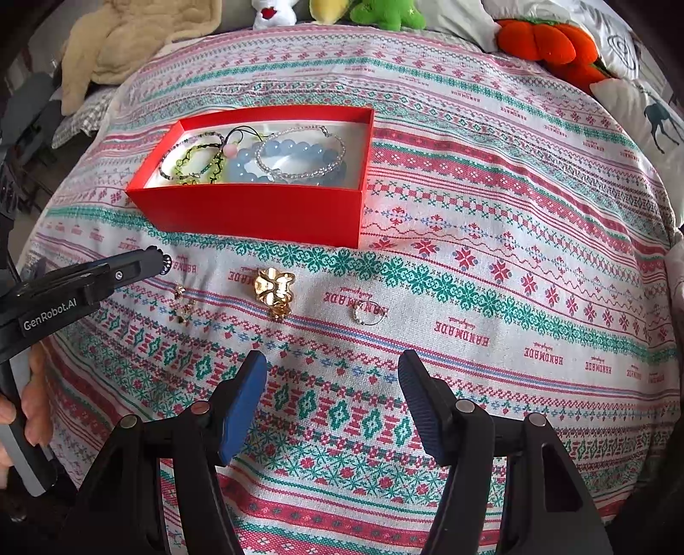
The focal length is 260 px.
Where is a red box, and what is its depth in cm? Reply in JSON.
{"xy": [319, 214], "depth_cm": 15.0}
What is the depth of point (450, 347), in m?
0.150
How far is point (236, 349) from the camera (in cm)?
15.5
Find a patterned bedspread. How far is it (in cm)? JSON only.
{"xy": [518, 232], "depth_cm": 17.0}
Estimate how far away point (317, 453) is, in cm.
11.9
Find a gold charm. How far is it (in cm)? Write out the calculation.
Pixel: (272, 286)
Edge pixels: (271, 317), (275, 269)
Size in pixels = sqrt((275 - 271)^2 + (317 - 269)^2) = 48 px
Physical size: about 3.2 cm
Distance from the camera = focal length * physical size / size in pixels = 260 * 3.2 / 48 = 17.3 cm
